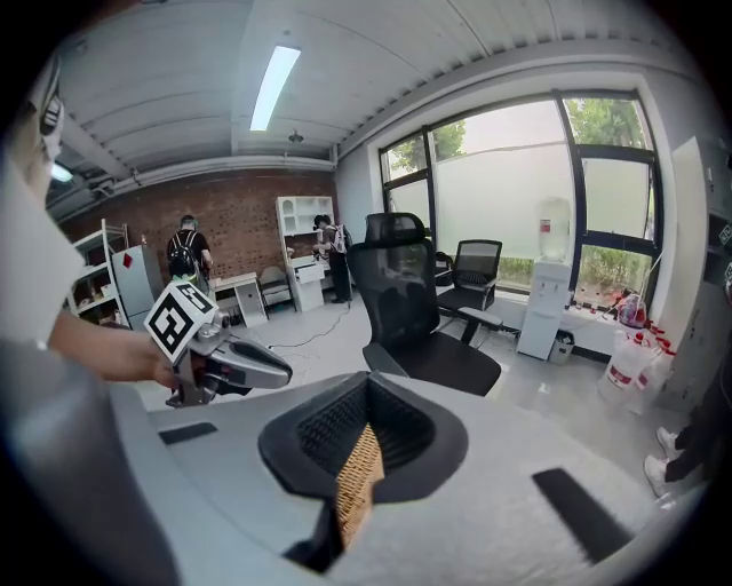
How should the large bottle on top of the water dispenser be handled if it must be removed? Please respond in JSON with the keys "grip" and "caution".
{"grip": "Hold it firmly with both hands and lift it straight up", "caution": "Turn it upright promptly, as any remaining water may spill"}
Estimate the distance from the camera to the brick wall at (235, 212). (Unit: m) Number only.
2.36
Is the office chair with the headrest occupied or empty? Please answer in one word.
Empty
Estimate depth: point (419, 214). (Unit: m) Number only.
2.45
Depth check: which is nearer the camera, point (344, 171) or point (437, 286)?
point (437, 286)
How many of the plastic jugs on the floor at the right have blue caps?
None; the visible caps are red.
